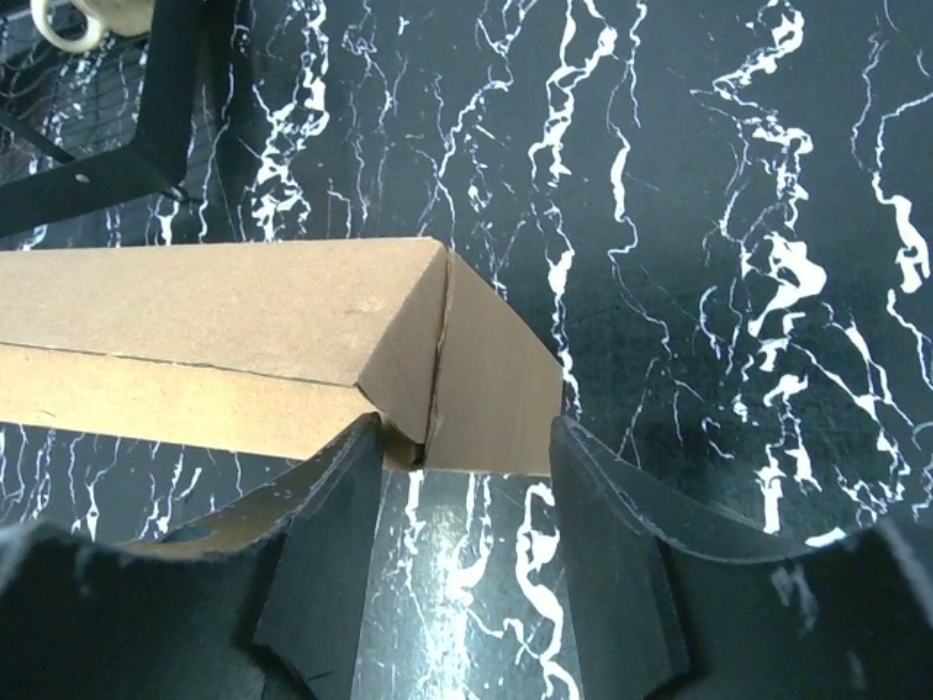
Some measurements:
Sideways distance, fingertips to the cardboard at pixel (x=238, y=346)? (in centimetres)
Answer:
6.9cm left
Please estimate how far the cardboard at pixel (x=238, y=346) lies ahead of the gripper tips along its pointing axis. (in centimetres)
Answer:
3.2cm
